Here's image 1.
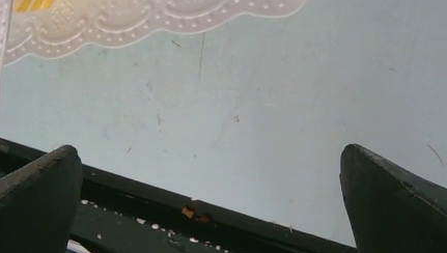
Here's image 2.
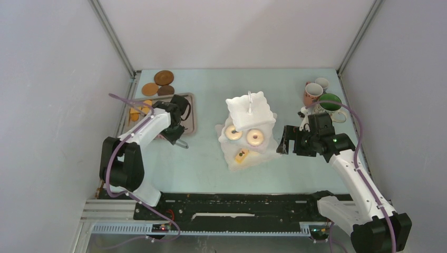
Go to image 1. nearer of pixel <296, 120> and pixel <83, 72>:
pixel <296, 120>
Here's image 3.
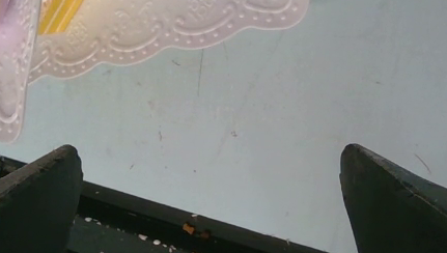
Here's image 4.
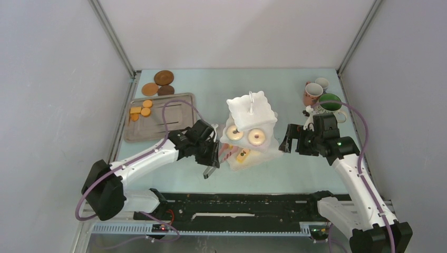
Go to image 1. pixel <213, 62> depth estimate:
11 inches
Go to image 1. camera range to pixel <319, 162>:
11 inches
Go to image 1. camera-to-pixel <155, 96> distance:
12 inches
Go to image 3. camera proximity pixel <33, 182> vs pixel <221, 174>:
pixel <33, 182>
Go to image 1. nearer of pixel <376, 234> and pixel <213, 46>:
pixel <376, 234>
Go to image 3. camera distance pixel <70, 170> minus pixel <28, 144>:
-10 inches
